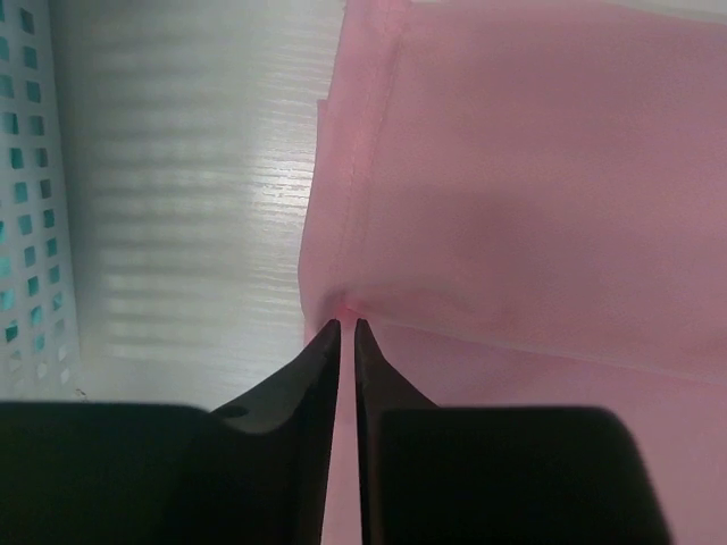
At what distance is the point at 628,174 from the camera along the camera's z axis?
15.2cm

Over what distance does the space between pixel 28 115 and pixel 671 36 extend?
0.209m

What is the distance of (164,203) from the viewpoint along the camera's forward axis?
0.573ft

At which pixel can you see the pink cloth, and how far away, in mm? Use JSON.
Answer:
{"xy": [534, 170], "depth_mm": 155}

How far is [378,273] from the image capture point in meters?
0.167

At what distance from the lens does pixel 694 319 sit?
0.162 meters

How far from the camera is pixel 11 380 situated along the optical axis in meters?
0.141

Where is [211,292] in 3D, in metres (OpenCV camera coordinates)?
(-0.062, 0.006, 0.182)

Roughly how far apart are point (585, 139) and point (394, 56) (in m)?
0.071

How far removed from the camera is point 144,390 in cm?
19.7

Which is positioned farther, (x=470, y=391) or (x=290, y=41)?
(x=470, y=391)

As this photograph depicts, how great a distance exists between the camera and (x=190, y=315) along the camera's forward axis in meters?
0.186

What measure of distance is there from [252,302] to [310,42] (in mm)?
99

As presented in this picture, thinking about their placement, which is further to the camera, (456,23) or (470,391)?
(470,391)

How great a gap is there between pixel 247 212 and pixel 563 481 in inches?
6.22

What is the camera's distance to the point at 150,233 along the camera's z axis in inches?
7.02

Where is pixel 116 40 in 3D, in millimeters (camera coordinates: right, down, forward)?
(-90, -86, 161)
